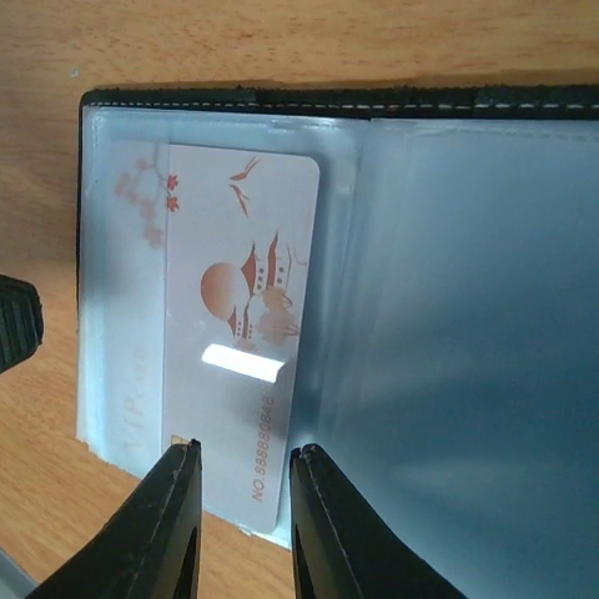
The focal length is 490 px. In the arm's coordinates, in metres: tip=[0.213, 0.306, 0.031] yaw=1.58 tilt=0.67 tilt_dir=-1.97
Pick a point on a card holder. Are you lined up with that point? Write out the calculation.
Card holder: pixel (468, 381)
Where the gripper would land if lowered vertically: (282, 441)
Gap right in the picture ≈ 0.035 m
Gap up in the picture ≈ 0.023 m
Picture right, in the arm's axes = (cos(yaw), sin(yaw)) = (cos(1.58), sin(1.58)) = (-0.009, 1.000)
Picture up, in the arm's axes = (-sin(yaw), cos(yaw)) = (-1.000, -0.009)
Move = gap right × picture right + gap up × picture up = 0.035 × (-0.009, 1.000) + 0.023 × (-1.000, -0.009) = (-0.023, 0.035) m
Target = tip + move = (0.213, 0.306) + (-0.023, 0.035) = (0.190, 0.341) m
Distance to move = √((-0.023)² + 0.035²) = 0.042 m
Lined up (within 0.02 m)? 0.042 ≥ 0.02, so no
